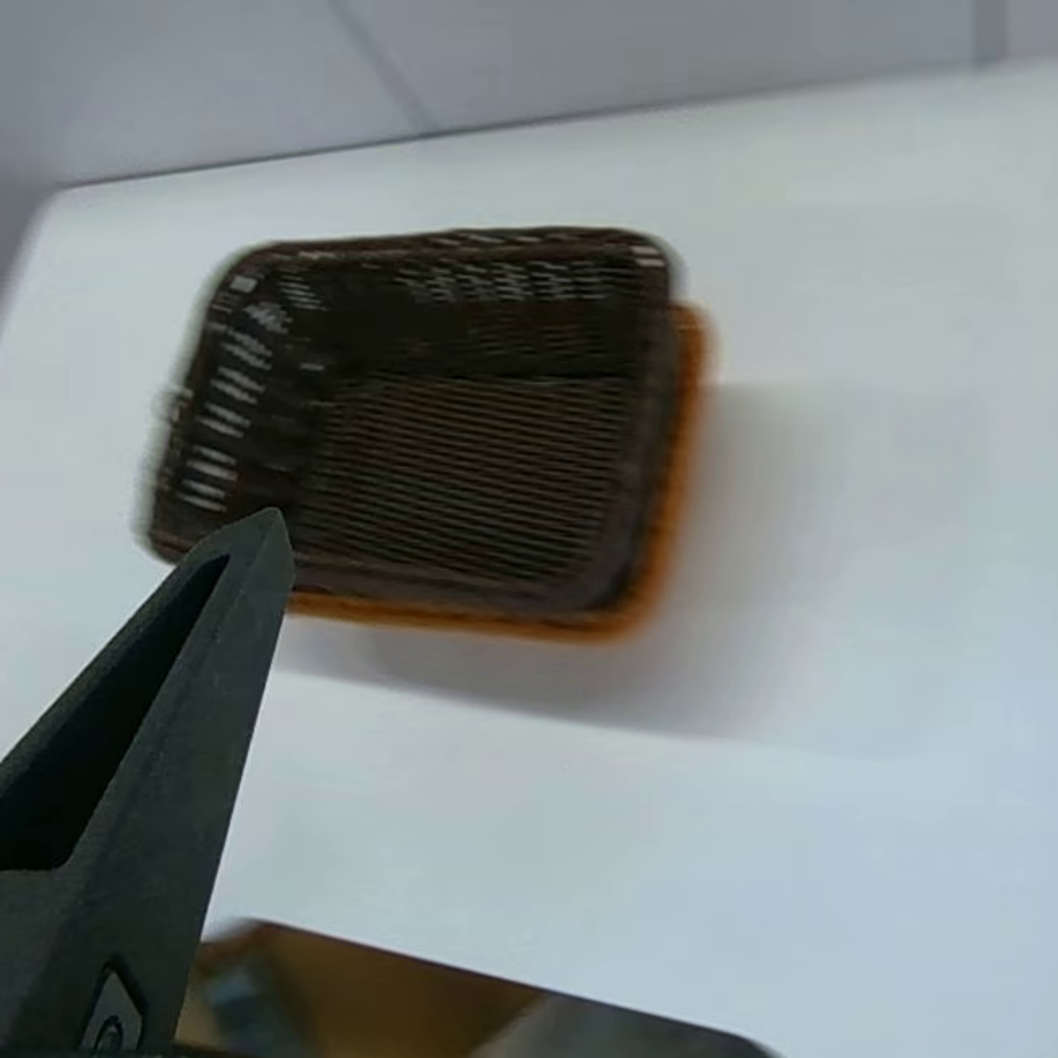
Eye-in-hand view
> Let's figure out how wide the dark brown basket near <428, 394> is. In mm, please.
217 mm
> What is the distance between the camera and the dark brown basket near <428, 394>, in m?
0.718 m
